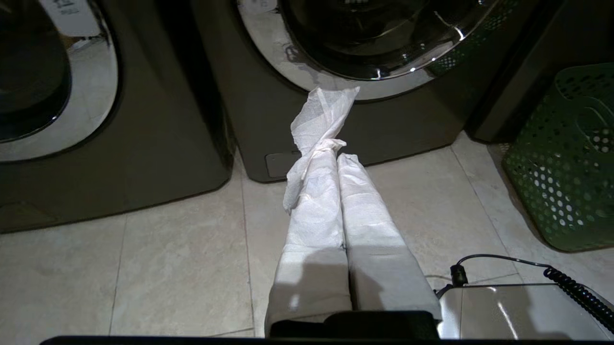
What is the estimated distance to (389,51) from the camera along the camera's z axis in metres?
0.653

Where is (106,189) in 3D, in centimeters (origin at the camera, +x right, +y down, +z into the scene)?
(-52.7, 3.2, 81.5)

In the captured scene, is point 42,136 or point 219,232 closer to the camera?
point 42,136

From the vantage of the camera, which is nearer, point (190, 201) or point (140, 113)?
point (140, 113)

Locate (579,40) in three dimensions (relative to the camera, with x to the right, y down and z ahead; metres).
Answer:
(0.604, -0.306, 0.695)

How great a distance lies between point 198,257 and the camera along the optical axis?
867 mm

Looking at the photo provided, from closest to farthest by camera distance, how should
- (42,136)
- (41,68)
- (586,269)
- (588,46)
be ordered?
(41,68), (42,136), (588,46), (586,269)

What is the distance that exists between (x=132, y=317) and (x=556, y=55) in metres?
1.218

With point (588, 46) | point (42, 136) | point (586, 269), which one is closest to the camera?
point (42, 136)

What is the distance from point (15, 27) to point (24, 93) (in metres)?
0.135

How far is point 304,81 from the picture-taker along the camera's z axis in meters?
0.631

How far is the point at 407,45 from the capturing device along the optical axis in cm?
65.2

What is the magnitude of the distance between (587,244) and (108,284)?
1.226 meters

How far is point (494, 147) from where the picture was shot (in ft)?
3.370

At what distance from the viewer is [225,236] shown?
35.29 inches

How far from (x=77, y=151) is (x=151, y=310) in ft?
1.409

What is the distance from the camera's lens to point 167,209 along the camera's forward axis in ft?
3.090

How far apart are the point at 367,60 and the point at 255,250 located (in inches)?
22.39

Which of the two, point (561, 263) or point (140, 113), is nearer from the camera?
point (140, 113)

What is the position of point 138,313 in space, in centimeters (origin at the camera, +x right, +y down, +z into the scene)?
(-43.5, 34.9, 79.7)

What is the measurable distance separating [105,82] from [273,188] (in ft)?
1.746

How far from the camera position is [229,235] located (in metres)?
0.900

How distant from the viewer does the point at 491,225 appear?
89.1cm
